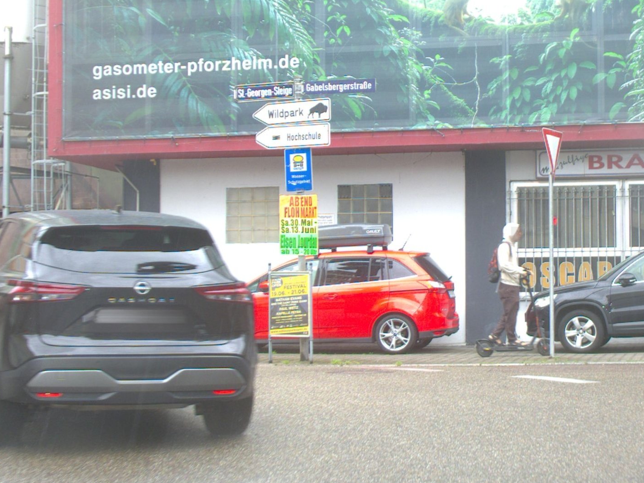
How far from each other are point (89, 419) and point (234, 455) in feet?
3.18

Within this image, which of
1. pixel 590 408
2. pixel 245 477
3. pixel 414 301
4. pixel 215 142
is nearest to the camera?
pixel 245 477

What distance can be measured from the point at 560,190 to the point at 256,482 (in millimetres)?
17402

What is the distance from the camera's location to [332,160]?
2710 cm

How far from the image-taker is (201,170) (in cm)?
2771

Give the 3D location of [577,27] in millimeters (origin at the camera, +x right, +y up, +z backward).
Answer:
(4113, 3411, -25040)

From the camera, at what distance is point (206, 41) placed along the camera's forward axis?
87.3 ft

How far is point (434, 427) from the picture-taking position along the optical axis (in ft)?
37.7

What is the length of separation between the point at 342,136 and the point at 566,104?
468 cm

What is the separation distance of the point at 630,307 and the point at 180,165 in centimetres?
878

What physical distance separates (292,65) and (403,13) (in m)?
2.04

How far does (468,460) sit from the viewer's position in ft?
32.6

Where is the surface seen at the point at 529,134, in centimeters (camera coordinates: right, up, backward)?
(336, 173, -2520)

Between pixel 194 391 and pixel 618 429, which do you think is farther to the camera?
pixel 618 429

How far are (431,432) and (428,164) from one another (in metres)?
15.7

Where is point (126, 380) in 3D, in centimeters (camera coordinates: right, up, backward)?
(-122, -86, -972)

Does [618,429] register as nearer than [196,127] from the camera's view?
Yes

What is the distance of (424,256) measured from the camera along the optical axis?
24638 mm

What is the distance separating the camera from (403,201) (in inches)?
1056

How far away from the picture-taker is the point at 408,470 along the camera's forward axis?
31.3ft

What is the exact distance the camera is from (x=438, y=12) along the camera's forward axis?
2558cm

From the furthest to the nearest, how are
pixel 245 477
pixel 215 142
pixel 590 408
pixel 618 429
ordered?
1. pixel 215 142
2. pixel 590 408
3. pixel 618 429
4. pixel 245 477

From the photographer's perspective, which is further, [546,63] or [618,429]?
[546,63]
